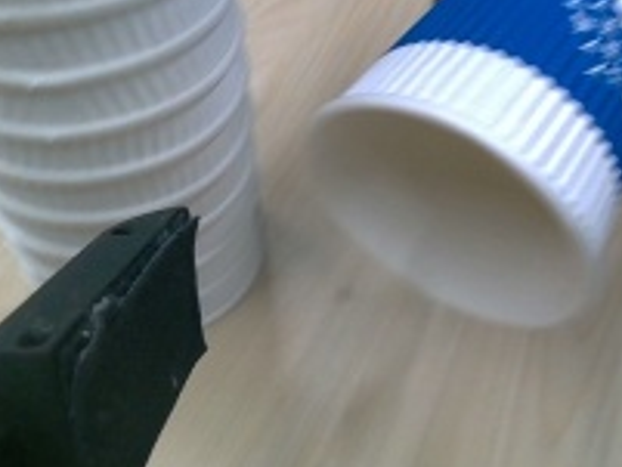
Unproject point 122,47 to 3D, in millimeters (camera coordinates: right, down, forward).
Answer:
(-39, -39, 144)

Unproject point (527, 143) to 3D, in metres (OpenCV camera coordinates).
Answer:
(0.041, -0.017, 0.123)

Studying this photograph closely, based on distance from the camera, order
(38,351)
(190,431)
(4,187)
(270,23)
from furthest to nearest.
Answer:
(270,23)
(190,431)
(4,187)
(38,351)

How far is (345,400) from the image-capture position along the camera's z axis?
0.695 ft

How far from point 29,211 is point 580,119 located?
135 mm

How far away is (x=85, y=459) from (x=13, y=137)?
104 mm

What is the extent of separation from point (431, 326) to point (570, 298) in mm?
89

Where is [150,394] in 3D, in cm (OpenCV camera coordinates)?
(-1.9, 1.9, 8.3)

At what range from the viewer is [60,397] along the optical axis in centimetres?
6.8

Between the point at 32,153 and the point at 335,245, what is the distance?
0.119m

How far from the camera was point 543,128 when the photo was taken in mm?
126

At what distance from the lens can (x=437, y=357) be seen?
22.0 centimetres

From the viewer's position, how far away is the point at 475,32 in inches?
5.49

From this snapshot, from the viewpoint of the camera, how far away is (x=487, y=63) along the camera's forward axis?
13.2 centimetres

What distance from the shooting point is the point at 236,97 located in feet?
0.601

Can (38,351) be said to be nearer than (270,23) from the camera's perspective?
Yes

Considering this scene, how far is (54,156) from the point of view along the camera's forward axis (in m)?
0.161

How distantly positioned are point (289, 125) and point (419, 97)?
167 millimetres

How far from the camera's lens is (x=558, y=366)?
217mm

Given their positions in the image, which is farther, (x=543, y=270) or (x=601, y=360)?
(x=601, y=360)

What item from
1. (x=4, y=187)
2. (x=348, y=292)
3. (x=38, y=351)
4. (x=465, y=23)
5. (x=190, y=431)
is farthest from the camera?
(x=348, y=292)

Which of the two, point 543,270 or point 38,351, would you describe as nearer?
point 38,351

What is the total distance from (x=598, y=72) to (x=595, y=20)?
0.015m
